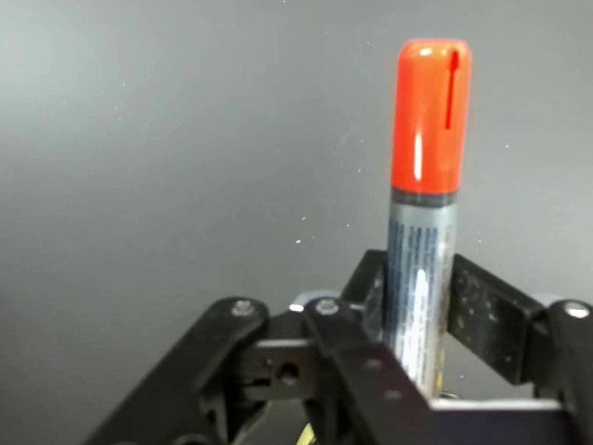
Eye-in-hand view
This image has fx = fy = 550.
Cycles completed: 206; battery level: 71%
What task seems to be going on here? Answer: The gripper seems to be picking up or holding a marker.
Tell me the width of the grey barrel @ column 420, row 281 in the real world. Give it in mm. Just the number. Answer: 17
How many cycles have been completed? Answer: 206 cycles
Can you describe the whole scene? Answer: A black gripper holds a marker upright in the picture, with a red-orange cap and a grey body carrying printed text. Behind it is a plain dark grey surface with small light specks. A bit of something yellow shows at the bottom edge.
